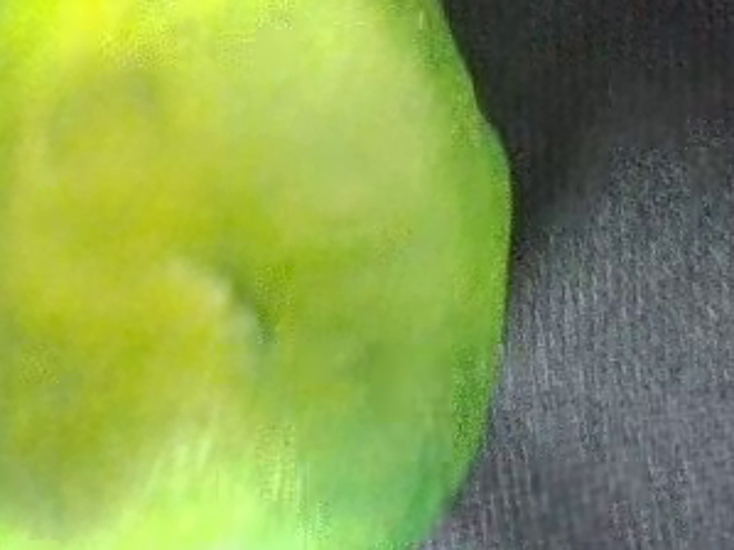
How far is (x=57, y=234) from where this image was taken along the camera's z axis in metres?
0.129

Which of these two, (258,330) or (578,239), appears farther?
(578,239)

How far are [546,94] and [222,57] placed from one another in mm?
64

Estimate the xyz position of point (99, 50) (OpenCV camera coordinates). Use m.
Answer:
(-0.023, -0.020, 0.129)

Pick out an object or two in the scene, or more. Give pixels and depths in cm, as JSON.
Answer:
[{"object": "lime", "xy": [209, 236], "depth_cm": 12.8}]

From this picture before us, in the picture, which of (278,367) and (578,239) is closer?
(278,367)

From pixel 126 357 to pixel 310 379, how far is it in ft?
0.053

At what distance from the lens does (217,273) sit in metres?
0.128

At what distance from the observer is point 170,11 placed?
0.128 m

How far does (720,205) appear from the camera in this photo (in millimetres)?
190

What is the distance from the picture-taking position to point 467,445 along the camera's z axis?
5.95 inches

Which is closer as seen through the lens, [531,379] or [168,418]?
[168,418]

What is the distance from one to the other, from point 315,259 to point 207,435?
0.018 metres

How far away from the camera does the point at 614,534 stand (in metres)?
0.205

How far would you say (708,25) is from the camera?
0.597 feet

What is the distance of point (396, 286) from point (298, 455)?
0.017 meters

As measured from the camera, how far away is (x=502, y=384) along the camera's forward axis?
19.5 cm

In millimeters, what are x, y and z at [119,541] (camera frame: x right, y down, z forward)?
(-22, 24, 136)
